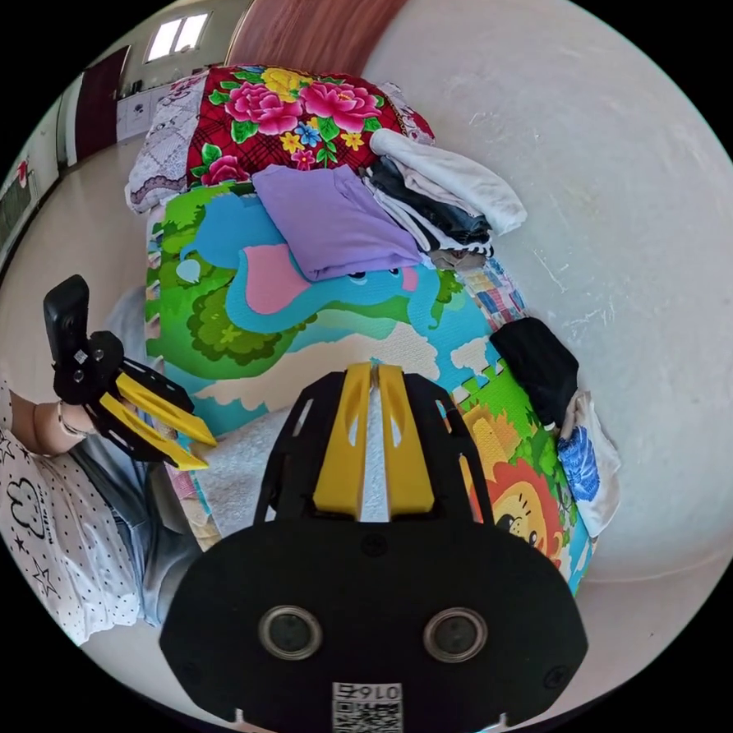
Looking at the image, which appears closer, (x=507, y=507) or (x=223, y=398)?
(x=223, y=398)

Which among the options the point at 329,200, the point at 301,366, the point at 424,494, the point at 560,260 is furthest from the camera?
the point at 560,260

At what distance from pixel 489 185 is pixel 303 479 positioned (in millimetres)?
778

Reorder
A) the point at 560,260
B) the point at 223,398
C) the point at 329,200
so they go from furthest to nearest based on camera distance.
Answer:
1. the point at 560,260
2. the point at 329,200
3. the point at 223,398

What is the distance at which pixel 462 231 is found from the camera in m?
0.555

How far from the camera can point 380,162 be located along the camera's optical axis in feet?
1.884

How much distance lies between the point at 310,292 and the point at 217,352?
0.216 m

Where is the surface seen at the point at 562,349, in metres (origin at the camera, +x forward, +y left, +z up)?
(0.680, -0.740, 0.064)

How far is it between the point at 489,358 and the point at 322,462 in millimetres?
610

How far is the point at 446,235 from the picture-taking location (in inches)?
22.44

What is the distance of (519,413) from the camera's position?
528 millimetres

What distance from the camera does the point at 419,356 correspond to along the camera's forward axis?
18.98 inches

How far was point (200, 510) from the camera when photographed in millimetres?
231

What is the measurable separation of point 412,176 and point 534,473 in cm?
86.3

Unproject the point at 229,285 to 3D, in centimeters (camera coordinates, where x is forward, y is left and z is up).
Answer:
(38.8, 26.6, 15.6)

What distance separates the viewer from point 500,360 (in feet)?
1.932

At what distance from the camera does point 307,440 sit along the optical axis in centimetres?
7.7

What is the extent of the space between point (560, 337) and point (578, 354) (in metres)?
0.106

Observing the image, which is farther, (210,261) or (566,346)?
(566,346)

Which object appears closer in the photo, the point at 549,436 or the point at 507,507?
the point at 507,507

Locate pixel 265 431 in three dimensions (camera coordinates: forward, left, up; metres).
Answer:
(0.298, 0.142, -0.089)

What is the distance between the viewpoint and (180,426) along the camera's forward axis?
21.5cm

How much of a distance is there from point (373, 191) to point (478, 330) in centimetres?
54.7
